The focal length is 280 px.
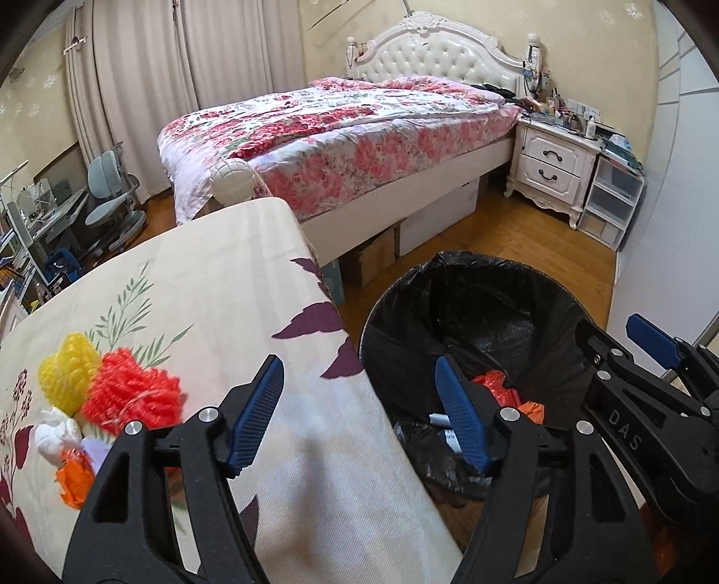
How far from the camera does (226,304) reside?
0.198 metres

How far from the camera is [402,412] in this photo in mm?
222

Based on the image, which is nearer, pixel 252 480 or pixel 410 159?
pixel 252 480

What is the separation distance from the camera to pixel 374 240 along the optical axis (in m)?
0.975

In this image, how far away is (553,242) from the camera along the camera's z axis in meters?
1.242

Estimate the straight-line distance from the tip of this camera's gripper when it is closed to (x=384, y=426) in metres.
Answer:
0.041

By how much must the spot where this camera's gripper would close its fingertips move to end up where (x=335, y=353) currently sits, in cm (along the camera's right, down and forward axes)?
(-1.5, 0.4, 3.7)

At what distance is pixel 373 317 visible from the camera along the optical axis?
0.876 feet

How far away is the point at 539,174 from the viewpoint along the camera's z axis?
4.299 feet

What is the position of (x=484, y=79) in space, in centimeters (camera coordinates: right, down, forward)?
(90.1, -153.3, 142.6)

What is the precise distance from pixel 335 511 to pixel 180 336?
0.161 m

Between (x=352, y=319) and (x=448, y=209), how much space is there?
719 millimetres

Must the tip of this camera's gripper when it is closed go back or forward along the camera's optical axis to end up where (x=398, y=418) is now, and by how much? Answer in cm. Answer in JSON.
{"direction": "forward", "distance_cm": 6.9}

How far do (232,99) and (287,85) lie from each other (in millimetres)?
665

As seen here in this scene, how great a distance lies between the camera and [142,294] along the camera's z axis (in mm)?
213

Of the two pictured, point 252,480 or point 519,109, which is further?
point 519,109

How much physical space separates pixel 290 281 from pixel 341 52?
324.5 cm

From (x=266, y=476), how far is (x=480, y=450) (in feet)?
0.351

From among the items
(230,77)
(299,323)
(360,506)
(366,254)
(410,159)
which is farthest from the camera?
(230,77)

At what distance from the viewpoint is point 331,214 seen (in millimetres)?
740

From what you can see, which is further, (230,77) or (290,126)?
(230,77)

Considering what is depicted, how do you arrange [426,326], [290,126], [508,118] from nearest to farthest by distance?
[426,326], [290,126], [508,118]

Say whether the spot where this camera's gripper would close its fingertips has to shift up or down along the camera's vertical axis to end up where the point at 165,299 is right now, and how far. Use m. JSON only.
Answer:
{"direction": "up", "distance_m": 0.027}

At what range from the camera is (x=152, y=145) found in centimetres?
178.7

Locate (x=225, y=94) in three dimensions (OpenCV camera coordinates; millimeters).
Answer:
(-1334, -1945, 1995)

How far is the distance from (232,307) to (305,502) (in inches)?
5.78

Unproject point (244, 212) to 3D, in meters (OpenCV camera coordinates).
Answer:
(-0.139, -0.094, 0.303)
